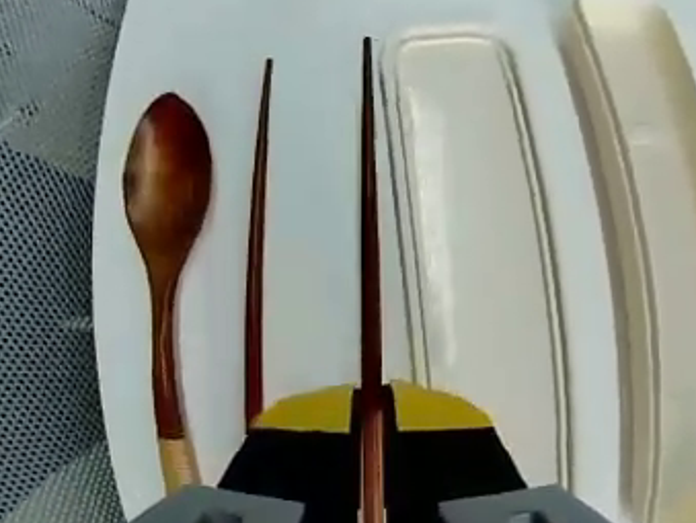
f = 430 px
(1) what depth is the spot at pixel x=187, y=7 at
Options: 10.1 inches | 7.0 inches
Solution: 7.0 inches
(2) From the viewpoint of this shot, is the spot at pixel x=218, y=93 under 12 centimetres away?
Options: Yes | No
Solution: No
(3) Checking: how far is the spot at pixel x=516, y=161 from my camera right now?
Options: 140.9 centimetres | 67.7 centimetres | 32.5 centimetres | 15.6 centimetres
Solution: 15.6 centimetres
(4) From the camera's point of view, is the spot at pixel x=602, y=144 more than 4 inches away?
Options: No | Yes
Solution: Yes
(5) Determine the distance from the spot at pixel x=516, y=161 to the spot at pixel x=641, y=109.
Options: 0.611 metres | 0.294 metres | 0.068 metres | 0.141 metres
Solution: 0.068 metres
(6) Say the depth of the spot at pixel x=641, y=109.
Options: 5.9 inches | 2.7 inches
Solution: 5.9 inches
